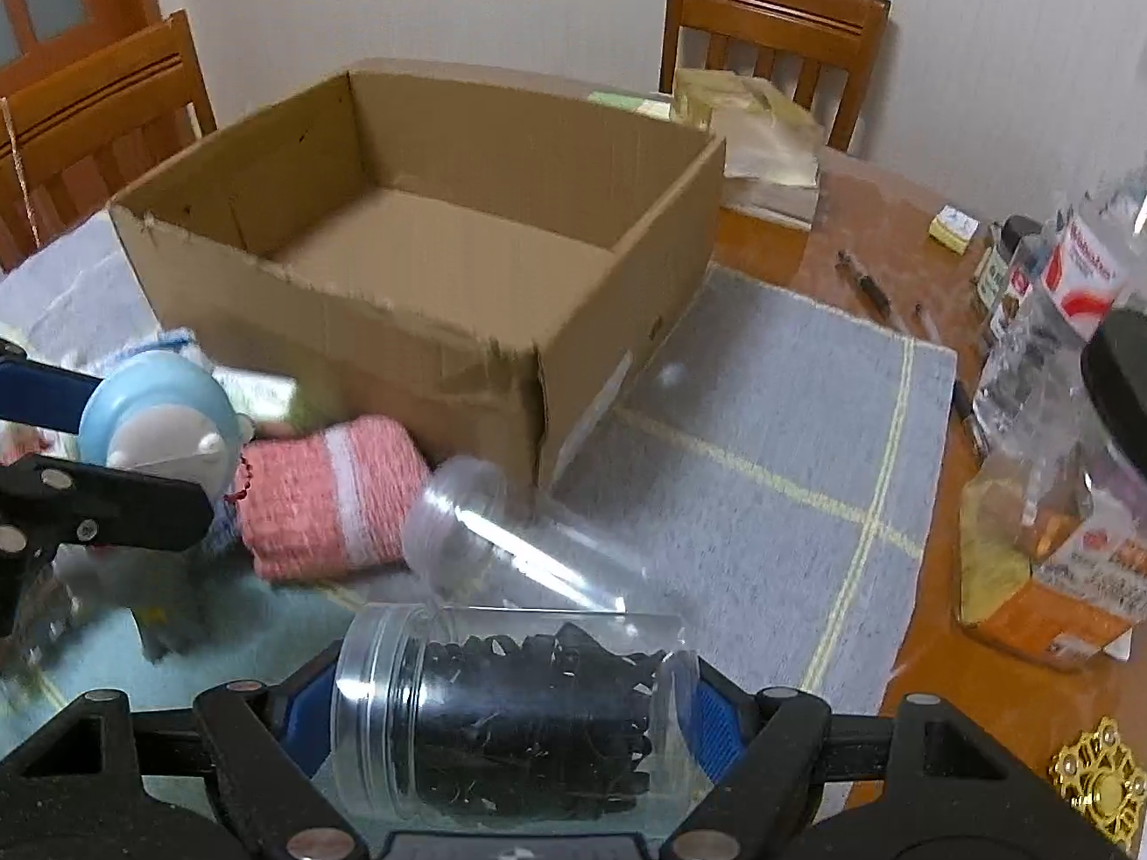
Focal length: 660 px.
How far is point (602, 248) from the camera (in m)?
0.410
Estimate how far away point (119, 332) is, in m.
0.389
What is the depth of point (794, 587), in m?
0.267
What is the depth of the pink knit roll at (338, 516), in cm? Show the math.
Actual size: about 6.0 cm
Edge pixels: (318, 434), (351, 570)
Size in the image = sqrt((351 - 318)^2 + (570 - 434)^2) = 140 px
Depth = focal length * actual size / size in the image = 660 * 6.0 / 140 = 28.3 cm
